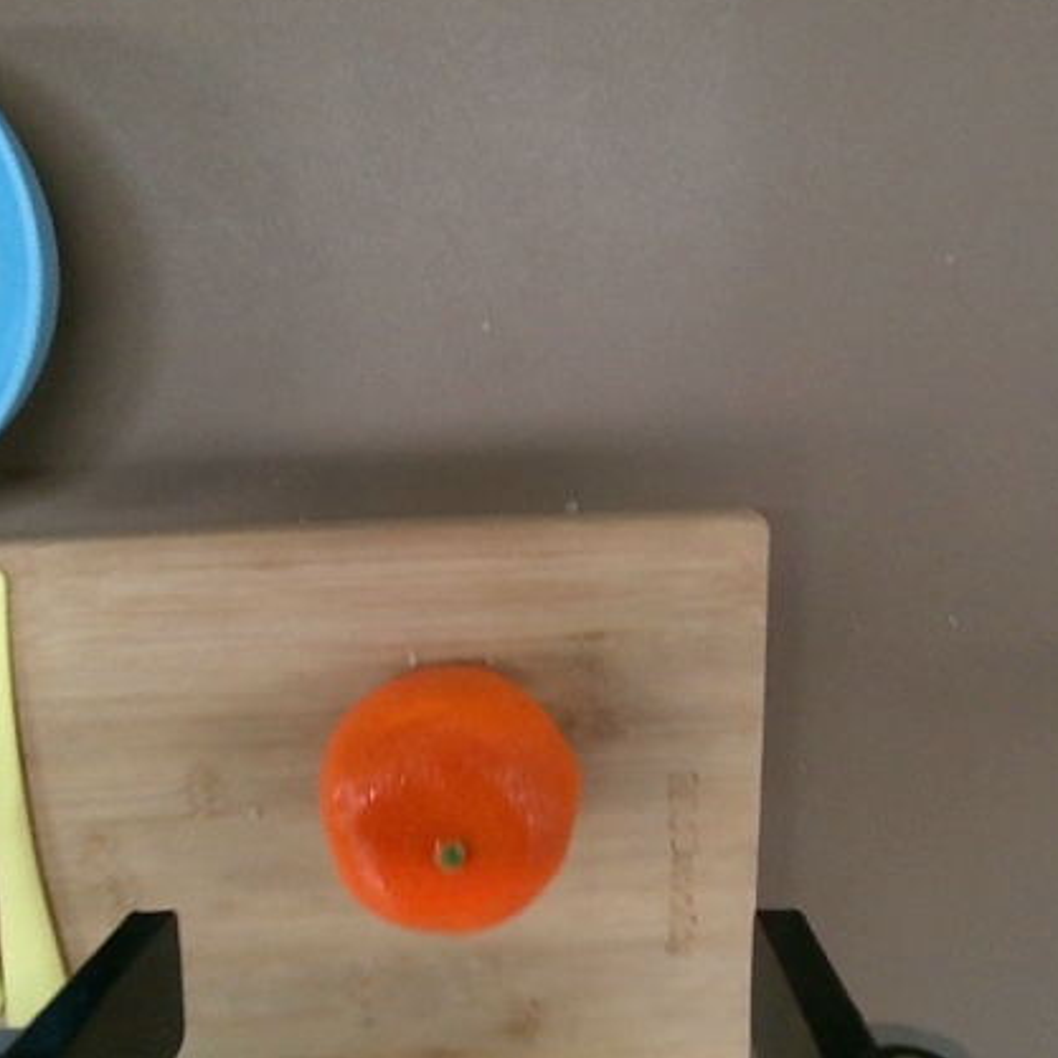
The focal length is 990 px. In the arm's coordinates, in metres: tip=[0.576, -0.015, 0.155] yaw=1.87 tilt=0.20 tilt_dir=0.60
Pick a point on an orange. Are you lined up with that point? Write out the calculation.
Orange: at (450, 797)
Where the gripper would land: (468, 636)
Gap right in the picture ≈ -0.005 m
Gap up in the picture ≈ -0.024 m
Picture right, in the arm's axes = (cos(yaw), sin(yaw)) = (cos(1.87), sin(1.87)) = (-0.295, 0.956)
Picture up, in the arm's axes = (-sin(yaw), cos(yaw)) = (-0.956, -0.295)
Move = gap right · picture right + gap up · picture up = -0.005 · (-0.295, 0.956) + (-0.024) · (-0.956, -0.295) = (0.024, 0.002) m
Target = tip + move = (0.576, -0.015) + (0.024, 0.002) = (0.600, -0.013) m
Length of the move = √(0.024² + 0.002²) = 0.024 m
Lined up (within 0.02 m)? 0.024 ≥ 0.02, so no
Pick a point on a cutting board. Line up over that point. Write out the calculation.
Cutting board: at (650, 701)
Where the gripper would land: (468, 636)
Gap right in the picture ≈ 0.057 m
Gap up in the picture ≈ -0.024 m
Picture right, in the arm's axes = (cos(yaw), sin(yaw)) = (cos(1.87), sin(1.87)) = (-0.295, 0.956)
Picture up, in the arm's axes = (-sin(yaw), cos(yaw)) = (-0.956, -0.295)
Move = gap right · picture right + gap up · picture up = 0.057 · (-0.295, 0.956) + (-0.024) · (-0.956, -0.295) = (0.006, 0.062) m
Target = tip + move = (0.576, -0.015) + (0.006, 0.062) = (0.582, 0.047) m
Length of the move = √(0.006² + 0.062²) = 0.062 m
Lined up already (within 0.02 m)? 0.062 ≥ 0.02, so no
